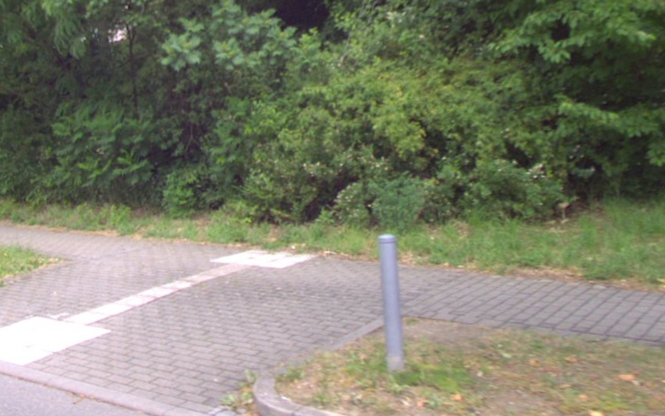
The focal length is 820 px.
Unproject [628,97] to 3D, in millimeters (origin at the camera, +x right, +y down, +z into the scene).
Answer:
(3245, -1243, 10187)

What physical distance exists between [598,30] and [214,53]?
4881mm

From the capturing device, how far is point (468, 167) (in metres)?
9.92

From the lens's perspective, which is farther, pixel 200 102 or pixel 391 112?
pixel 200 102

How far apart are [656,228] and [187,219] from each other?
204 inches

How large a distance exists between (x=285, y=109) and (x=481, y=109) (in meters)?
2.40

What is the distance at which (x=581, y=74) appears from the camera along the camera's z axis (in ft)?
32.2

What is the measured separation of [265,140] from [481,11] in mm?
3092

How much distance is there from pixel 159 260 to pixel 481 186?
3636mm

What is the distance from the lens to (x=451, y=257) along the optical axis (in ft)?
26.8

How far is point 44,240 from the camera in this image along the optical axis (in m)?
10.3

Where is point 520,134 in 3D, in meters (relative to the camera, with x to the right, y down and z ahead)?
(2.01, -0.81, 9.72)

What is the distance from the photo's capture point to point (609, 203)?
993 centimetres

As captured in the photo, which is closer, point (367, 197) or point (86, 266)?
point (86, 266)

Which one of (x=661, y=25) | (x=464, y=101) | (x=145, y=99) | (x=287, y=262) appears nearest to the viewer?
(x=287, y=262)

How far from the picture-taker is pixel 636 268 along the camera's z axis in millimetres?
7583

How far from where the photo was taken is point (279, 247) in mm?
9125

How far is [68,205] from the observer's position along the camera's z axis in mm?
14013

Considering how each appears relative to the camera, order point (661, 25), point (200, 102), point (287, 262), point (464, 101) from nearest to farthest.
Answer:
point (287, 262), point (661, 25), point (464, 101), point (200, 102)

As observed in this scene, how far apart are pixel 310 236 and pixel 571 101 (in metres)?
3.00

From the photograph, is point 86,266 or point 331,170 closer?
point 86,266

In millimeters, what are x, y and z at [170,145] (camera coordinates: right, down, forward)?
(-2521, -927, 12672)

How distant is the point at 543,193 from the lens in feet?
31.2
